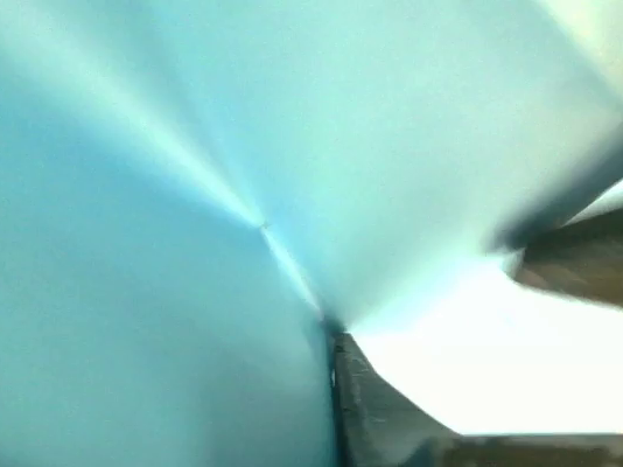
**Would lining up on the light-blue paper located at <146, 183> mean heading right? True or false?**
False

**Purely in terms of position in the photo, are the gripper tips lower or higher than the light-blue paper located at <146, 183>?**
Lower

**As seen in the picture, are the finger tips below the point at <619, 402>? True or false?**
False

